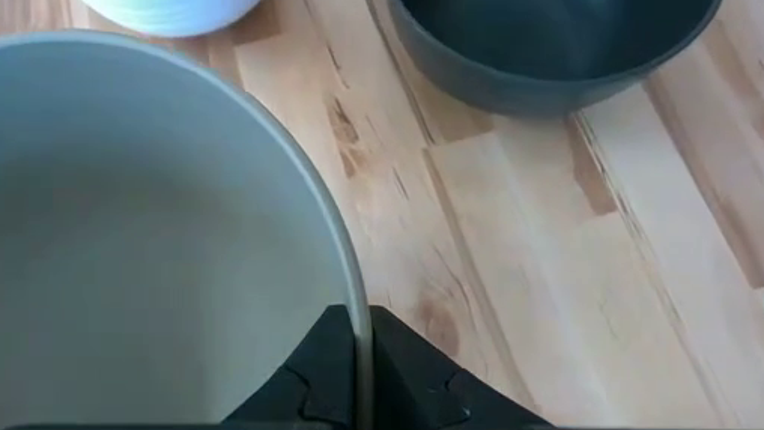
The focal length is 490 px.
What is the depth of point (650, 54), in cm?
22.4
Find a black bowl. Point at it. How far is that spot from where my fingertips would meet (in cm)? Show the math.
Where the fingertips would meet: at (365, 331), depth ≈ 11.0 cm
Black bowl: at (533, 41), depth ≈ 28.0 cm
Ahead = object depth − fingertip depth = 28.0 − 11.0 = 17.0 cm
Right of the fingertips ≈ 11.3 cm
Down from the fingertips ≈ -13.8 cm
Distance = √(ahead² + right² + down²) = √(17.0² + 11.3² + (-13.8)²) = 24.6 cm
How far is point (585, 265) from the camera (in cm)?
25.4
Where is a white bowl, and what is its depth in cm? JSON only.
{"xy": [169, 3], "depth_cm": 24.6}
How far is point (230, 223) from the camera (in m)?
0.13
